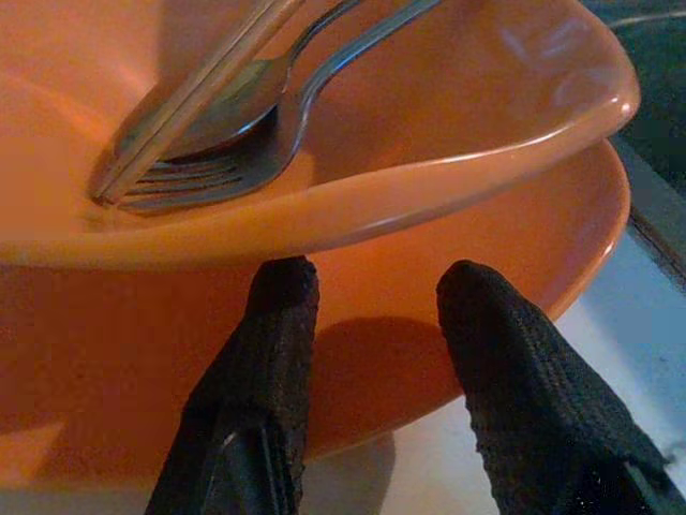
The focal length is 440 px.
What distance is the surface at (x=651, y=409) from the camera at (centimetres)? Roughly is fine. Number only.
12
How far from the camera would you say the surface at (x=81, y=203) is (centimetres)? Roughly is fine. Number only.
12
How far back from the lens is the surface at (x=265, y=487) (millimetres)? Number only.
59
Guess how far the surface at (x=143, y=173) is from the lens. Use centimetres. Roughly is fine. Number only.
13
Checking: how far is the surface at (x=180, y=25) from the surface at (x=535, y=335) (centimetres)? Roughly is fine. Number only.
16
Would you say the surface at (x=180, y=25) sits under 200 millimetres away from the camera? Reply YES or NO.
YES
